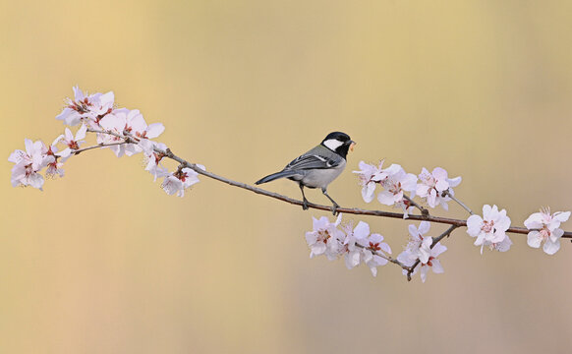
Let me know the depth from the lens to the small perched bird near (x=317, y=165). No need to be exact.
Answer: Approximately 132 cm.
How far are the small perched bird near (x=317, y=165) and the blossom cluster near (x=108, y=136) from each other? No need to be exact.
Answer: Approximately 39 cm.
